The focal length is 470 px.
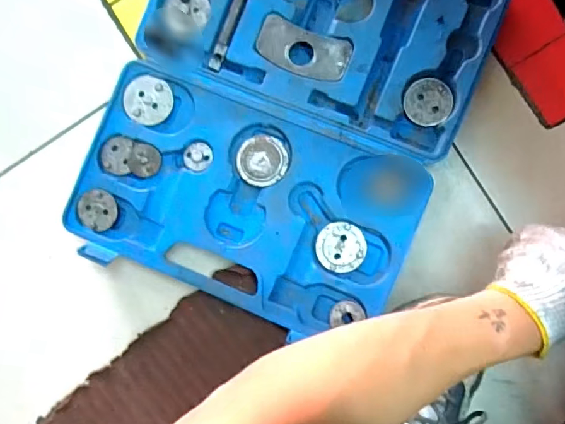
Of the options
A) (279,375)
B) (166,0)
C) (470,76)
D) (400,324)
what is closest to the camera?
(279,375)

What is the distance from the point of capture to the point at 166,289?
20.42 inches

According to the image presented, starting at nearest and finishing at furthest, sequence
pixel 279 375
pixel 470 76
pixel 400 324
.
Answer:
pixel 279 375 → pixel 400 324 → pixel 470 76

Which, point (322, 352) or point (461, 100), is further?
point (461, 100)

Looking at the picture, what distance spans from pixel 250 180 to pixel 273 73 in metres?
0.111

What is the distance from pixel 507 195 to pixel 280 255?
0.766ft

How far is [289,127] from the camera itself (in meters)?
0.481

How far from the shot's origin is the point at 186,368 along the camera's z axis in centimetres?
50.9

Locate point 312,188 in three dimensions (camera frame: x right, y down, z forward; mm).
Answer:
(31, -23, 483)

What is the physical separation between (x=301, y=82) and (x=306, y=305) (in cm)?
22.5

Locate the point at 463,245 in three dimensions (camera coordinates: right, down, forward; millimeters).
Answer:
(184, 34, 481)

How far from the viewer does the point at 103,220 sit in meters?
0.504

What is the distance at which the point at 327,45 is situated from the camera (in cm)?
47.7

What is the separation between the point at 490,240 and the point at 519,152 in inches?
3.58

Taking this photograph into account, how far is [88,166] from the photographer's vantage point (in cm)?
50.9

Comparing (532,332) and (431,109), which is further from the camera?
(431,109)

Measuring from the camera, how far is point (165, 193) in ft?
1.636

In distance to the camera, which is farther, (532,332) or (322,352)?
(532,332)

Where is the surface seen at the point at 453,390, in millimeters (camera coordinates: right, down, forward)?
(152, 159, 422)

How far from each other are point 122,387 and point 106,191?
214mm

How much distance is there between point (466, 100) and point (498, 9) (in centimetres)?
9.0

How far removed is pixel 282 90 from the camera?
0.482 meters

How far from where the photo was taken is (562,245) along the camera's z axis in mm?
377
